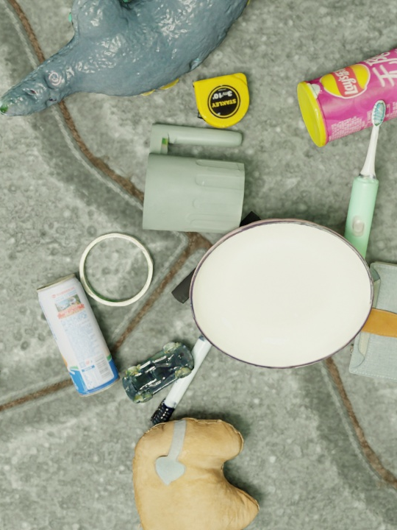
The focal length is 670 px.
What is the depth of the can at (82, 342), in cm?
78.1
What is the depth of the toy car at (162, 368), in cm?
78.4
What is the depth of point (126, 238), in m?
0.779
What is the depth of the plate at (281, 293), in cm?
73.5
